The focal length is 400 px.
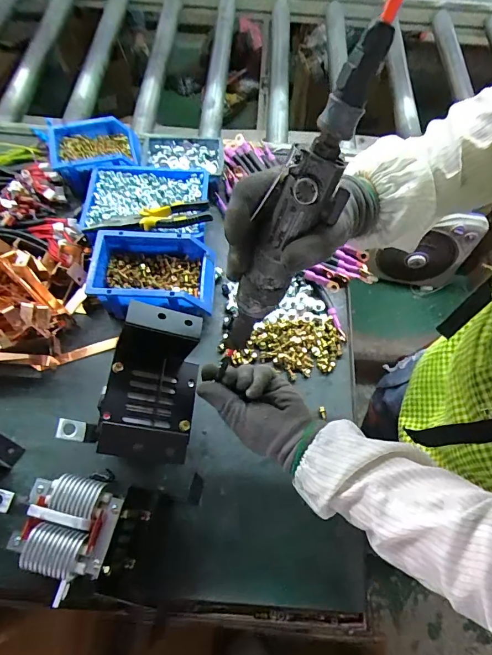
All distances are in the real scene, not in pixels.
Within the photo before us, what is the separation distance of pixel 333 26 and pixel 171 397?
1.234m

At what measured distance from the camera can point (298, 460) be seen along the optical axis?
0.397m

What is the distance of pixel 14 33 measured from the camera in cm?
171.5

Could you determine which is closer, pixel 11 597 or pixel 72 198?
pixel 11 597

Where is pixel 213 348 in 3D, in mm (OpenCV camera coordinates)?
(-52, 33, 630)

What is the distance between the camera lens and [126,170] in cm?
67.1

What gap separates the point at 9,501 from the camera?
0.422 metres

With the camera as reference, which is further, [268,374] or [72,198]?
[72,198]

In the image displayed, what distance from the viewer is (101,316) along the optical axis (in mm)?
616

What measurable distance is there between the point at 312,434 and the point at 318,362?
21.2cm

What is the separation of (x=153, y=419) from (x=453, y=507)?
11.91 inches

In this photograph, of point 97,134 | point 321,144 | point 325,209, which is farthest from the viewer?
point 97,134

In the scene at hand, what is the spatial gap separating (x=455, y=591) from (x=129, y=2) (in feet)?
4.824

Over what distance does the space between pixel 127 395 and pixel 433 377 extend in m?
0.496

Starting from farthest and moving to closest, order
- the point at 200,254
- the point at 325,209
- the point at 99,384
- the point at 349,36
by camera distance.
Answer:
the point at 349,36
the point at 200,254
the point at 99,384
the point at 325,209

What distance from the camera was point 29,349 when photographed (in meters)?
0.577

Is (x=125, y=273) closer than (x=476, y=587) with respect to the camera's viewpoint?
No

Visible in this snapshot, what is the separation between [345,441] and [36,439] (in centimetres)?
41.1

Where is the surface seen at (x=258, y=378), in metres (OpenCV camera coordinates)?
(0.013, 0.055, 0.429)

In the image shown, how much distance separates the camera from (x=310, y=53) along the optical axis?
1649 mm

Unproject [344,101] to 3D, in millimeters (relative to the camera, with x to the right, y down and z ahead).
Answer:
(61, -141, 248)

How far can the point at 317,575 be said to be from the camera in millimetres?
477

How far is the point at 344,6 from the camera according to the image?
44.25 inches
